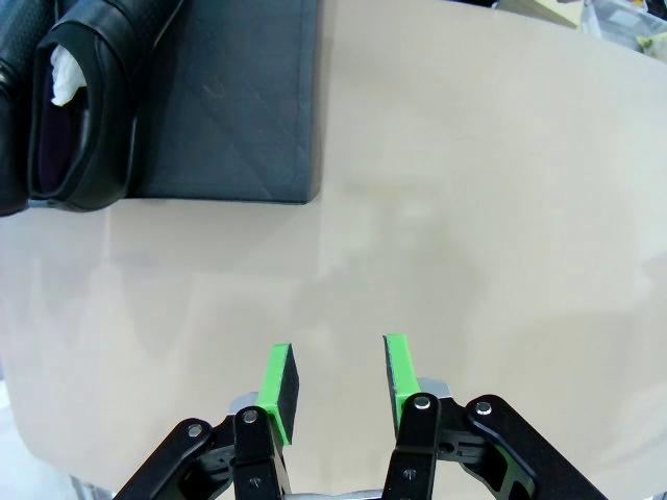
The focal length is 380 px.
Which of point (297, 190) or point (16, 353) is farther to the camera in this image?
point (16, 353)

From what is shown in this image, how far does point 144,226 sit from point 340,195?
19.8cm

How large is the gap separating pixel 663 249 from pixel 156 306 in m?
0.554

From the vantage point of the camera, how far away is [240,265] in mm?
341

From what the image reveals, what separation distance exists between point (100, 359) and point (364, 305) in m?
0.301

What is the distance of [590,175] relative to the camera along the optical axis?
31.4cm

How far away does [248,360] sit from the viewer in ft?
1.137

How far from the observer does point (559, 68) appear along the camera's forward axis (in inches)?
12.13

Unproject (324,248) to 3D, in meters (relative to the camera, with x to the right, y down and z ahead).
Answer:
(-0.011, -0.007, 0.335)

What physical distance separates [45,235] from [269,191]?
1.010ft

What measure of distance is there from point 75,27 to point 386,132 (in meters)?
0.263

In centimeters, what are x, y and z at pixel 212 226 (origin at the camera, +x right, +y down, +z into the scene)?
(-11.6, -2.7, 34.0)

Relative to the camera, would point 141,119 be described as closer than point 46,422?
Yes

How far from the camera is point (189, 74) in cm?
25.0

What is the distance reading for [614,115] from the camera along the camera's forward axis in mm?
307

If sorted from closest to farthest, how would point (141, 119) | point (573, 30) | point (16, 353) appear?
point (141, 119) → point (573, 30) → point (16, 353)

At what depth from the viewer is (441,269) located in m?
0.330

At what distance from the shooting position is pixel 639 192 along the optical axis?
311 mm

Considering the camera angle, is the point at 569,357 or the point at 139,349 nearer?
the point at 569,357

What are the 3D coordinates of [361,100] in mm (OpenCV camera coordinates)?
(22, -141, 324)

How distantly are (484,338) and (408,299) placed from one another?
8.4cm

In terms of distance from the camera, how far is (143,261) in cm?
34.7

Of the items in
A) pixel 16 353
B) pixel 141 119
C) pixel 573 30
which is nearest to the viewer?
pixel 141 119
